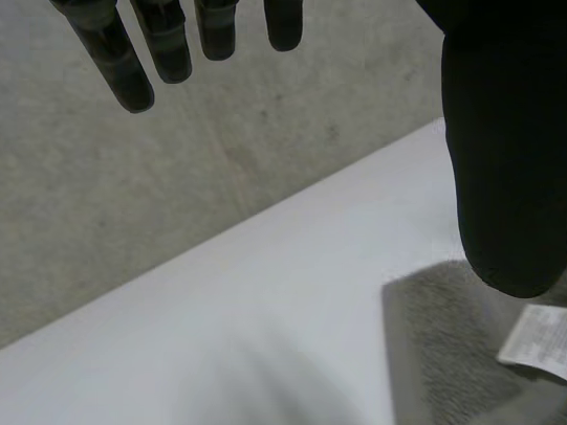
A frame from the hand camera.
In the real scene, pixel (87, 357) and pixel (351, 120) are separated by 56.7 centimeters, point to point.
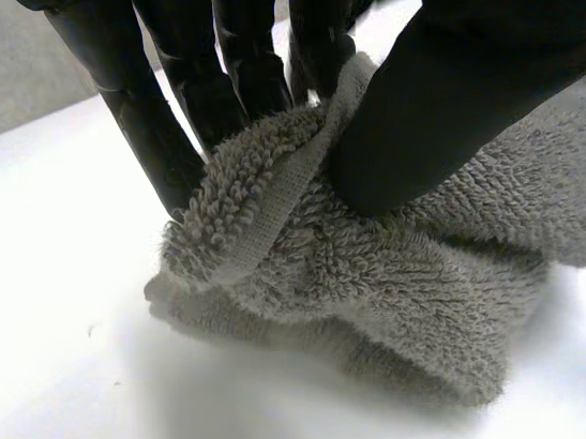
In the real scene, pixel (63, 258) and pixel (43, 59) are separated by 44.2 centimeters, point to point.
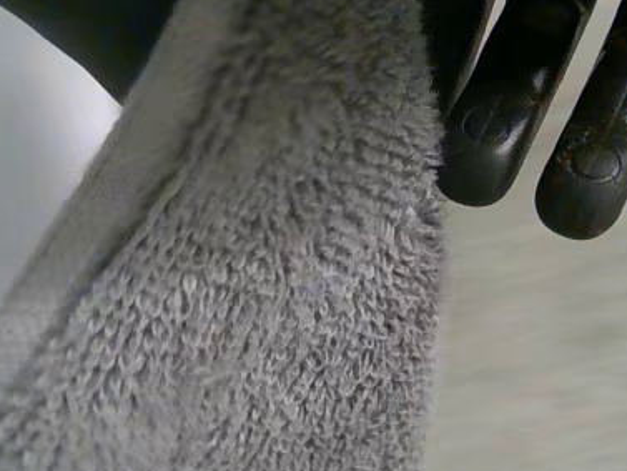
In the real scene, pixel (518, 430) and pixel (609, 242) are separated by 17.9 centimeters, point to point.
